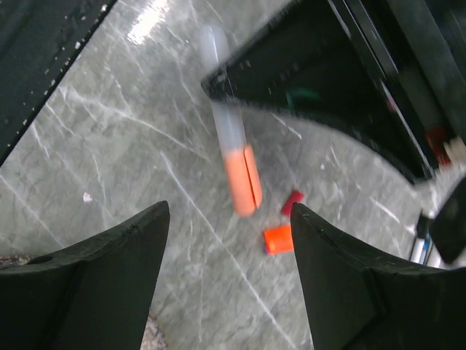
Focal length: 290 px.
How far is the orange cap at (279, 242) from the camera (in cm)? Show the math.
Physical size ≈ 2.7 cm
Endpoints: (276, 227), (281, 252)
Size in the image = √((281 - 276)² + (252 - 227)²) = 25 px
Distance from the camera = focal length · physical size / size in the image = 290 · 2.7 / 25 = 31.3 cm
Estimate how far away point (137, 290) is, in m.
0.106
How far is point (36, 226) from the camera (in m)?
0.265
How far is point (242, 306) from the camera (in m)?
0.334
